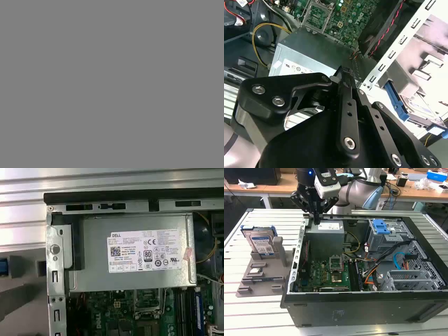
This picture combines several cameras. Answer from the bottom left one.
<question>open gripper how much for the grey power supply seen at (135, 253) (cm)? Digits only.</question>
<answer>7.8</answer>
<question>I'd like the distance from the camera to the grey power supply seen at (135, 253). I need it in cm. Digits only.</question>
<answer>22.1</answer>
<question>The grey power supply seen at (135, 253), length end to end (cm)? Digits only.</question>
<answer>11.7</answer>
